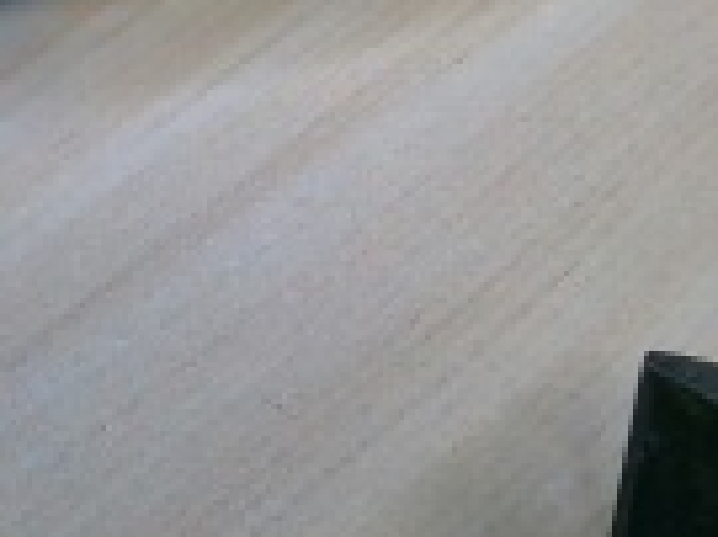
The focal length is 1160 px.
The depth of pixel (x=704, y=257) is 13.4 cm.
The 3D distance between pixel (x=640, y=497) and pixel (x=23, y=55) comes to 8.1 cm.
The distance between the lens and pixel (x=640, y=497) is 9.3 cm.
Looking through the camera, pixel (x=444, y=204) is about 13.1 cm away.
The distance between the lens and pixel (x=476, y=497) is 11.4 cm.
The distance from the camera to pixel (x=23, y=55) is 13.0 cm.
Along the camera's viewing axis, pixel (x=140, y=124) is 12.8 cm out.
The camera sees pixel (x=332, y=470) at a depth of 11.2 cm.
